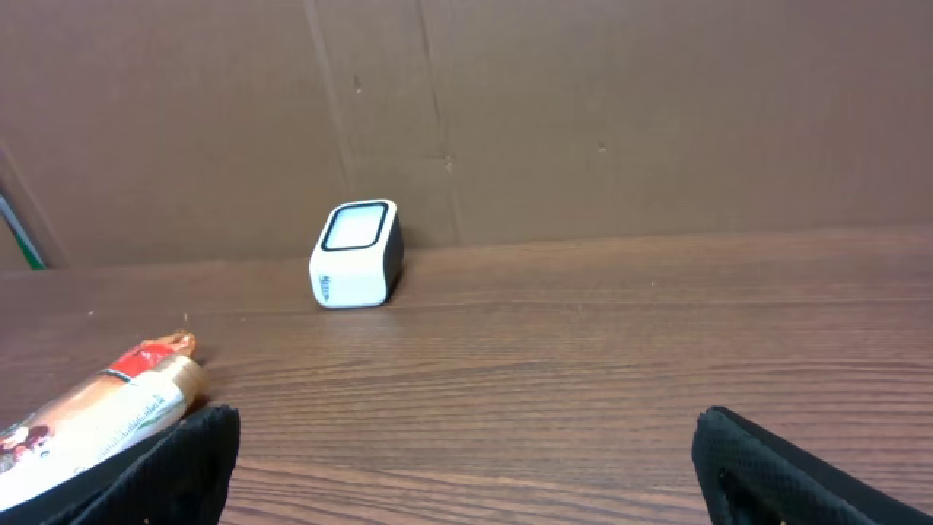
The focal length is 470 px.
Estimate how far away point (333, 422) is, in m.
0.377
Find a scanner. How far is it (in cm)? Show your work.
Pixel: (356, 254)
Edges: (312, 254), (403, 254)
Span in pixels = 403 − 312 = 91 px
True span ≈ 10.6 cm
Depth = focal length × true span / span in pixels = 470 × 10.6 / 91 = 54.7 cm
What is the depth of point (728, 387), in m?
0.345
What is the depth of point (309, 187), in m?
0.686
